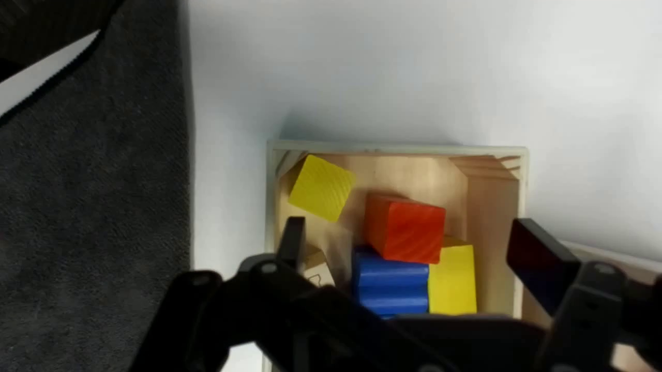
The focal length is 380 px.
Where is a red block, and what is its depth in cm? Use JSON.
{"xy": [403, 228], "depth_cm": 19.0}
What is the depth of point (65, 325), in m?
0.23
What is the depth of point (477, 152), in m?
0.19
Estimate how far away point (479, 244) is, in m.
0.23
